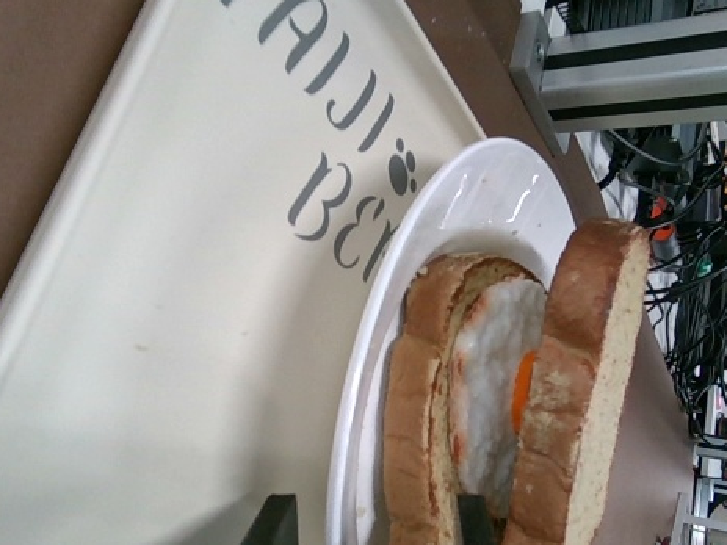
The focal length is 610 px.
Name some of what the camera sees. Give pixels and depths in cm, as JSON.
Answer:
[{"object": "bread", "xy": [419, 519], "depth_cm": 18.7}, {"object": "fried egg", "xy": [495, 387], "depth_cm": 20.5}]

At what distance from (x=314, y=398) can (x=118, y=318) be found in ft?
0.228

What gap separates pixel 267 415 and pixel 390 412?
4.8cm

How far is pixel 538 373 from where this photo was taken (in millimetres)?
180

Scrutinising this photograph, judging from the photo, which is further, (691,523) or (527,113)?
(691,523)

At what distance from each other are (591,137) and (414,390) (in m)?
0.303

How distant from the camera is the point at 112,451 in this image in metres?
0.128

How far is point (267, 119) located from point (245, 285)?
4.4cm

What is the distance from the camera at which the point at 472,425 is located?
7.82 inches

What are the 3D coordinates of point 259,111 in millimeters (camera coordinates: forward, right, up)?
(161, -27, 41)

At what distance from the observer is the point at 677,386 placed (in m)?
0.888

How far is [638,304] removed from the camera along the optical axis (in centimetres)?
22.3

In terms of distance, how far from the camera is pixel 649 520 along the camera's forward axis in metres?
0.736

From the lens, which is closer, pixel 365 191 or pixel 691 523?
pixel 365 191

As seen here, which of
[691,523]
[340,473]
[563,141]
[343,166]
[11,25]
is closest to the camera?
[11,25]

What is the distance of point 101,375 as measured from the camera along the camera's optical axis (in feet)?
0.414

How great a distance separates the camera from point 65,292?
0.120 m

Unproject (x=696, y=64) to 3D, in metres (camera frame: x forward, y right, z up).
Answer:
(0.274, 0.156, 0.097)
